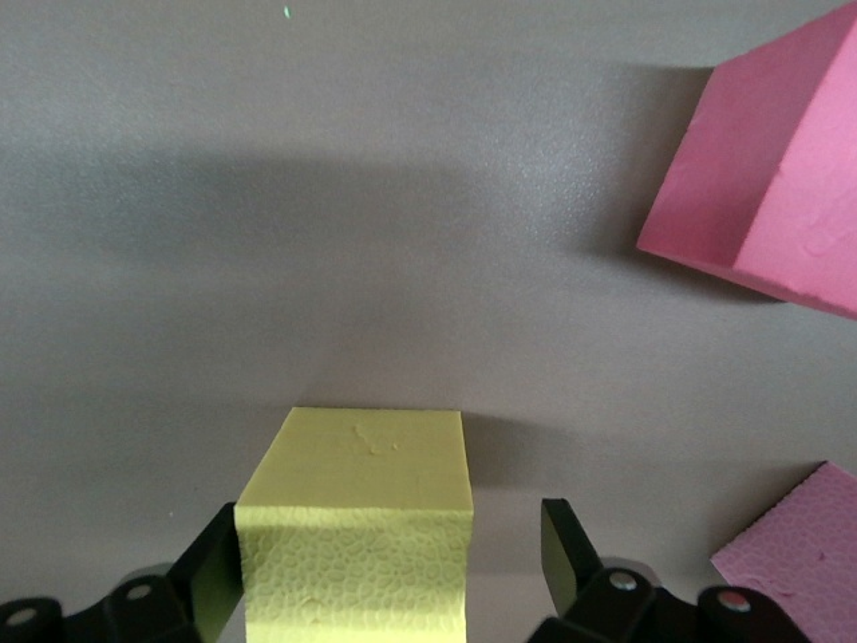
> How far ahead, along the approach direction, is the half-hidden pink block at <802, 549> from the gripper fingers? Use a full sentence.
The remaining forward travel before the fingers are even with the half-hidden pink block at <802, 549> is 1.3 cm.
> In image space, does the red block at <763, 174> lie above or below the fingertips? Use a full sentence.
In the photo, the red block at <763, 174> is above the fingertips.
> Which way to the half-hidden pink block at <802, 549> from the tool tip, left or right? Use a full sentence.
With the gripper as reference, the half-hidden pink block at <802, 549> sits to the right.
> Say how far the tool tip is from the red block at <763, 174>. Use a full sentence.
The straight-line distance between the gripper tips and the red block at <763, 174> is 13.6 cm.
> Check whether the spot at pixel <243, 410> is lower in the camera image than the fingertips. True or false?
False.
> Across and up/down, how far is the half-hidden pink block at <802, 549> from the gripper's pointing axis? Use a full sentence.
In the gripper's own frame, pointing the fingers straight at the half-hidden pink block at <802, 549> calls for a shift of 14.1 cm right and 2.2 cm down.
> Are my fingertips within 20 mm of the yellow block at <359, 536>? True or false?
False.
